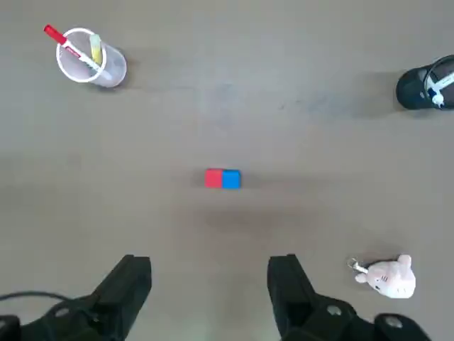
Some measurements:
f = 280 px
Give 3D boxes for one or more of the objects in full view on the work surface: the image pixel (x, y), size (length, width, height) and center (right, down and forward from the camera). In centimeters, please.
- white plush keychain: [392, 279]; [13.0, 6.6, 6.2]; [34.4, 23.1, 59.0] cm

